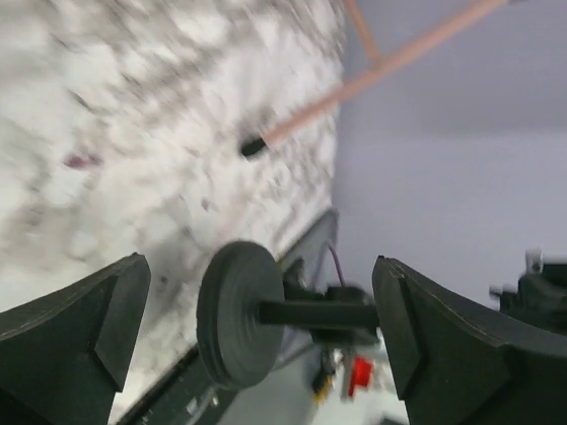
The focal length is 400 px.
1. What's the distance between the surface at 147,391 and the surface at 19,124? I need it in centimeters.
24.5
2. ok so the surface at 19,124 and the surface at 304,84, which one is further away from the camera in this shot
surface at 304,84
3. The surface at 393,175 — depth? I need it in centimeters.
78.1
4. Relative to the camera, is the surface at 117,156 nearer than the surface at 147,391? Yes or no?
yes
5. What's the camera depth reading for the surface at 450,203? I need it in centimeters.
75.7
6. From the camera, how far is the surface at 356,315? I need it in centimeters.
30.4
